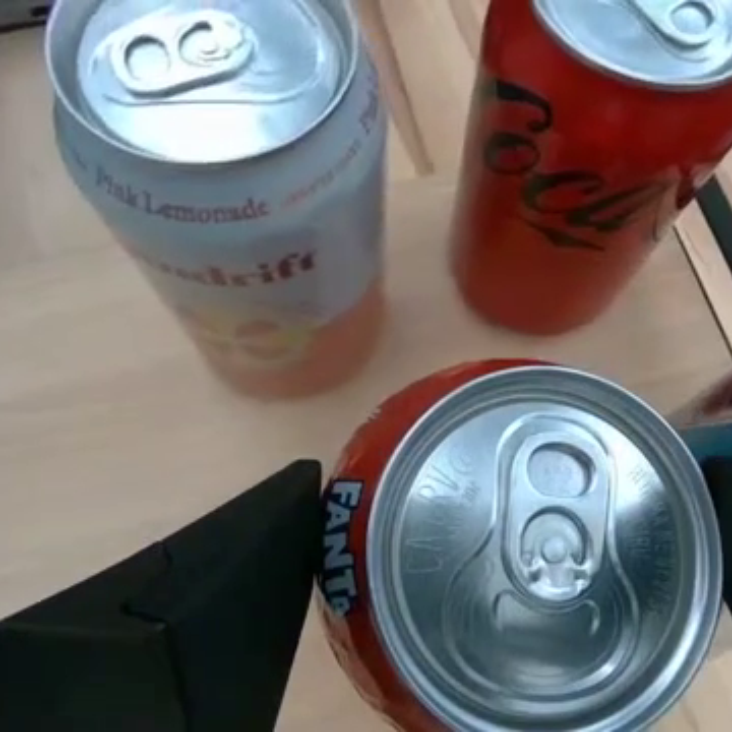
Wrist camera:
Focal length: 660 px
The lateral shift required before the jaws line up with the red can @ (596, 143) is 2cm right.
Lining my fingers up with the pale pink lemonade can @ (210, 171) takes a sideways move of 5cm left.
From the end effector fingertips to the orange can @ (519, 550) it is 2cm.
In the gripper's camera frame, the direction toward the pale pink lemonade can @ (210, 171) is up.
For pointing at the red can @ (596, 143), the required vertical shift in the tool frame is up.
